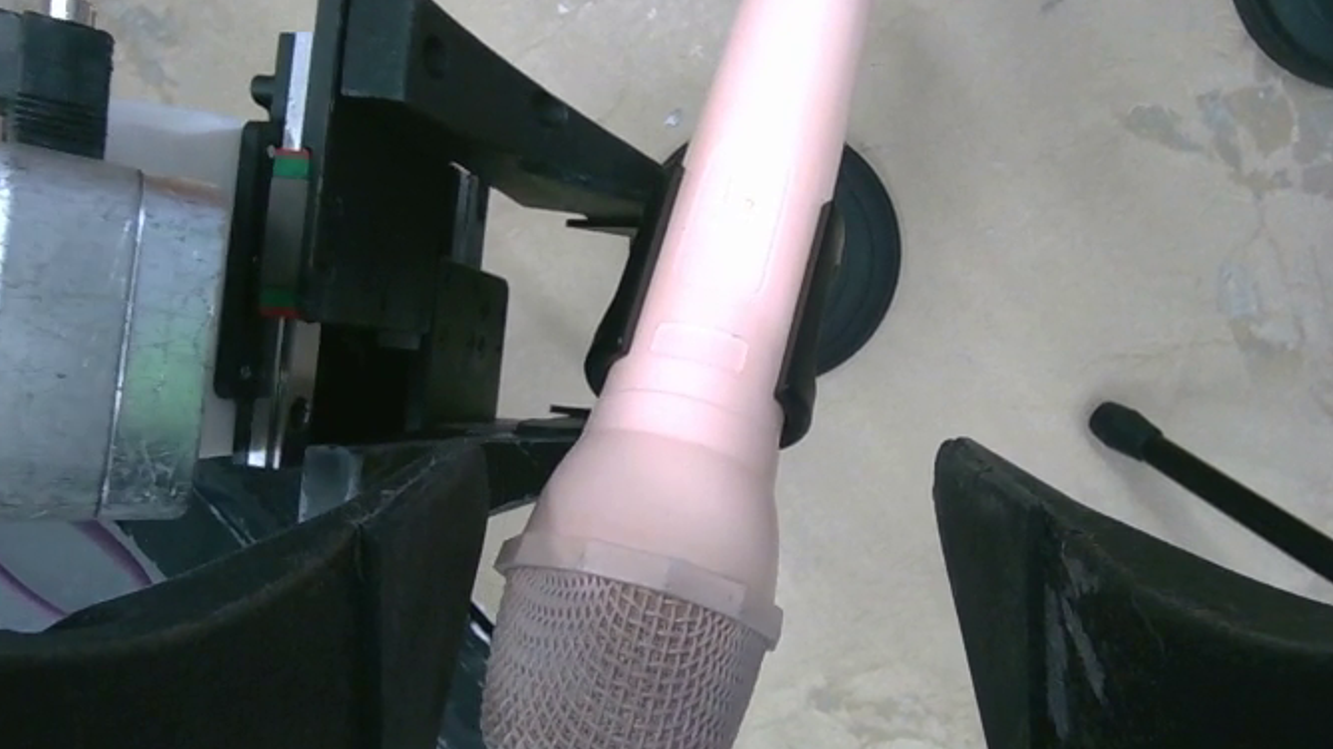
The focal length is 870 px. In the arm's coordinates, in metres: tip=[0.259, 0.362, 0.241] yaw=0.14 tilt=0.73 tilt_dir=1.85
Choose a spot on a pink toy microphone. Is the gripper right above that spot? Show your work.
Pink toy microphone: pixel (636, 634)
Where the gripper would land: (783, 307)
Gap right in the image ≈ -0.008 m
Gap up in the image ≈ -0.023 m
Image right, in the arm's axes = (cos(yaw), sin(yaw)) = (cos(0.14), sin(0.14)) = (0.990, 0.140)
Image up, in the arm's axes = (-sin(yaw), cos(yaw)) = (-0.140, 0.990)
Move = gap right × image right + gap up × image up = -0.008 × (0.990, 0.140) + (-0.023) × (-0.140, 0.990) = (-0.005, -0.024) m
New position = tip + move = (0.259, 0.362) + (-0.005, -0.024) = (0.254, 0.338) m
Distance to move = √((-0.005)² + (-0.024)²) = 0.025 m
Lined up (within 0.02 m)? 0.025 ≥ 0.02, so no
